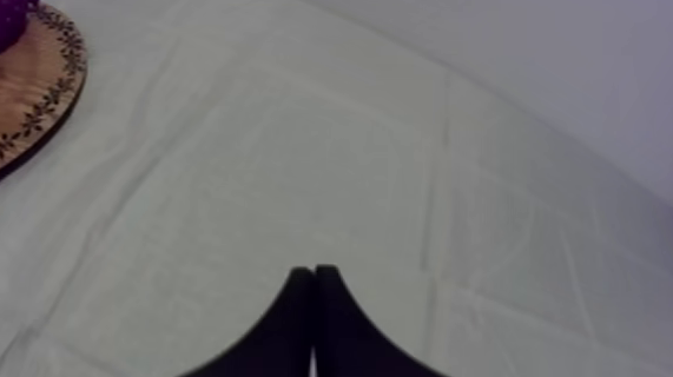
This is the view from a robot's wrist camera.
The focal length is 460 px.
[INFO] the point at (67, 32) camera depth: 16 inches
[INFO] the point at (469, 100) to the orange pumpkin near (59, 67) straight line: can't see any orange pumpkin
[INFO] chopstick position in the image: not in view
